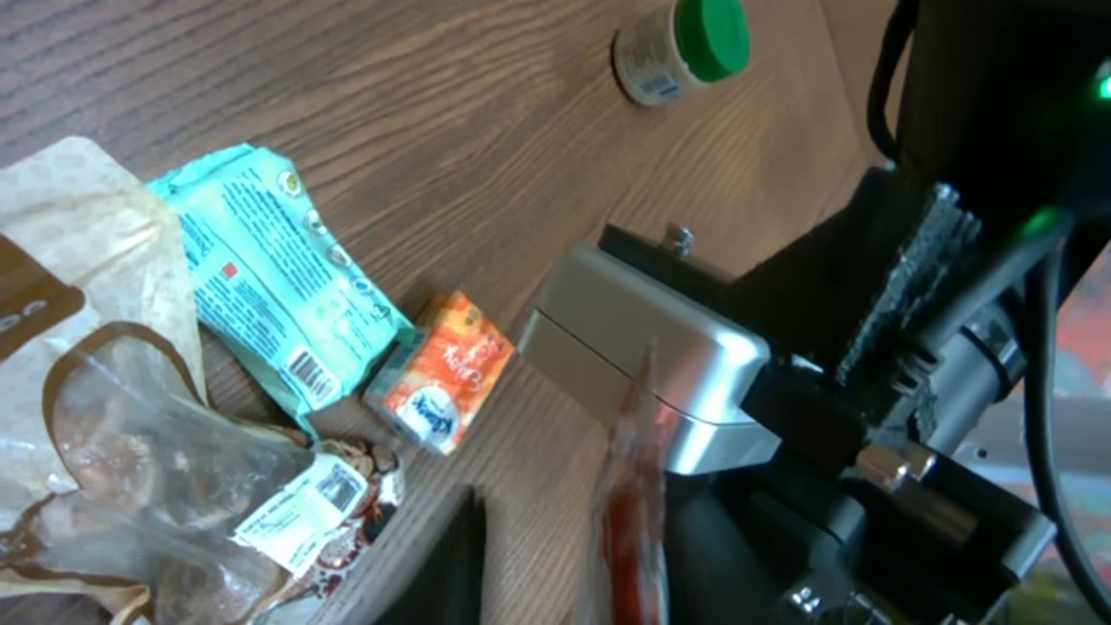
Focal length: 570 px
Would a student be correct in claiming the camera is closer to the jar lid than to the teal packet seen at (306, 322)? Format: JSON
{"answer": "no"}
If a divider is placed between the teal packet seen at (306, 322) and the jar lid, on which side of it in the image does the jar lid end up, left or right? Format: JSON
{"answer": "right"}
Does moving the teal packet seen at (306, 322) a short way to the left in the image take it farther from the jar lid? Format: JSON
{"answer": "yes"}
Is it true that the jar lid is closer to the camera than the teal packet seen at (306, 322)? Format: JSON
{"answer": "no"}
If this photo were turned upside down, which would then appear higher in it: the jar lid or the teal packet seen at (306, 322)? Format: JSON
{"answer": "the teal packet"}
